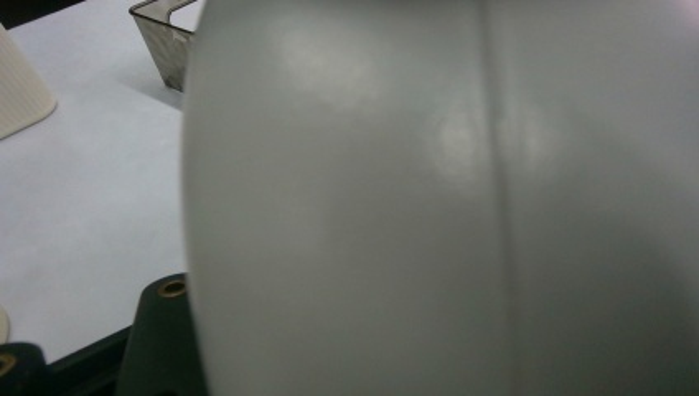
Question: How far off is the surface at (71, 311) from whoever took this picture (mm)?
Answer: Estimated at 219mm.

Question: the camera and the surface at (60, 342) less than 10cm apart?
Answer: Nope

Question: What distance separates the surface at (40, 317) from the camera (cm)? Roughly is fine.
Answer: It's 22cm away.

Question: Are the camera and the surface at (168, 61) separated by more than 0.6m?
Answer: Nope

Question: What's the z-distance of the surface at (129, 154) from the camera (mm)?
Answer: Somewhere near 307mm.

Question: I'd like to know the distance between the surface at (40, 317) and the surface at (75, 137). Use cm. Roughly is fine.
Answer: Around 17cm, point to point.

